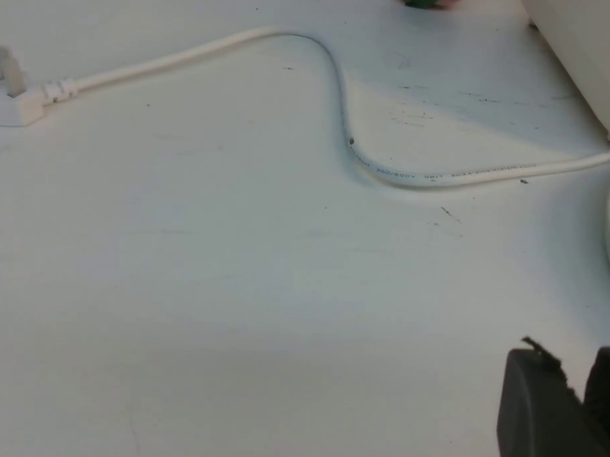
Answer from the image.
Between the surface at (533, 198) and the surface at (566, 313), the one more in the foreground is the surface at (566, 313).
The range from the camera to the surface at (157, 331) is 242 mm.
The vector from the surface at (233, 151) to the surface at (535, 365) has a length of 251 mm.
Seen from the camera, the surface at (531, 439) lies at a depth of 88 mm.
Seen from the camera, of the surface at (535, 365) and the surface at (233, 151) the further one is the surface at (233, 151).
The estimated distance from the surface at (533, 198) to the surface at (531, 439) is 272 mm.
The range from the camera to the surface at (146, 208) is 292 mm.
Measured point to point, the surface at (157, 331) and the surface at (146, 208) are 73 mm apart.
